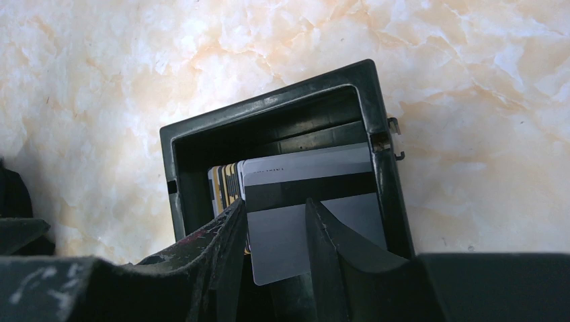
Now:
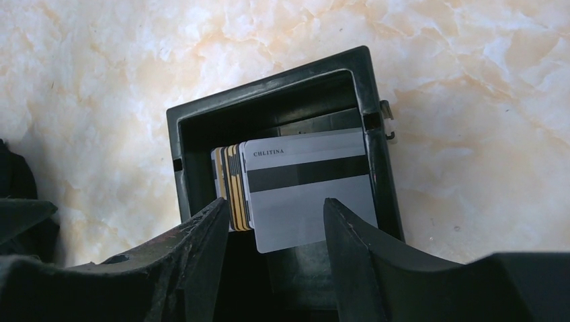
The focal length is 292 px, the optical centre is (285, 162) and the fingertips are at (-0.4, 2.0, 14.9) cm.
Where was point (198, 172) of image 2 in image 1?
[194, 193]
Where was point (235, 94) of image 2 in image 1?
[232, 112]
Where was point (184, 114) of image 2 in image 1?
[178, 133]
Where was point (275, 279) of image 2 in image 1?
[279, 302]
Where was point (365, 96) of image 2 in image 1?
[371, 114]
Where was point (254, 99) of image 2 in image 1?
[252, 117]
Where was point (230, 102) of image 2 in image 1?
[226, 120]
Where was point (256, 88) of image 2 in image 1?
[254, 105]
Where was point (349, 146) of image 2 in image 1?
[354, 162]
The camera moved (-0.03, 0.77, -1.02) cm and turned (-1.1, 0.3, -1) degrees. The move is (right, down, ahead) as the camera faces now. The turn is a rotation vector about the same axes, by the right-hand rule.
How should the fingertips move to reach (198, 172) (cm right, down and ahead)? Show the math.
In image 1: (194, 193)
Lens distortion: small
With the camera's turn undone = (194, 193) rotated by (1.1, -0.3, 1) degrees = (192, 186)
Shift in y = 186 - 172 = 14 px
Pixels from centre = 186 - 162 = 24 px
Depth = (focal length · move down - pixels from centre · move ahead) / shift = (292 · 0.77 - 24 · (-1.02)) / 14 = (224.84 - (-24.48)) / 14 = 249.32 / 14 = 17.8 cm
Right of the camera = (x - centre x) · depth / focal length = (198 - 285) · 17.8 / 292 = -5.3 cm
Down from the camera = (y - centre y) · depth / focal length = (172 - 162) · 17.8 / 292 = 0.6 cm
Offset = (right, down, depth) - fingertips = (-5.3, 0.6, 17.8) - (-0.4, 2.0, 14.9) = (-4.9, -1.4, 2.9) cm
Is that point where the fingertips would close? no
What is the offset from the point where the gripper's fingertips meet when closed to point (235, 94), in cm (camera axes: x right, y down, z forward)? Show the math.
In image 1: (232, 112)
Lens distortion: small
With the camera's turn undone = (232, 112) rotated by (1.1, -0.3, 1) degrees = (231, 105)
Shift in y = 105 - 94 = 11 px
Pixels from centre = 105 - 162 = -57 px
Depth = (focal length · move down - pixels from centre · move ahead) / shift = (292 · 0.77 - (-57) · (-1.02)) / 11 = (224.84 - 58.14) / 11 = 166.7 / 11 = 15.2 cm
Right of the camera = (x - centre x) · depth / focal length = (235 - 285) · 15.2 / 292 = -2.6 cm
Down from the camera = (y - centre y) · depth / focal length = (94 - 162) · 15.2 / 292 = -3.5 cm
Offset = (right, down, depth) - fingertips = (-2.6, -3.5, 15.2) - (-0.4, 2.0, 14.9) = (-2.2, -5.5, 0.3) cm
Is that point where the fingertips would close? no
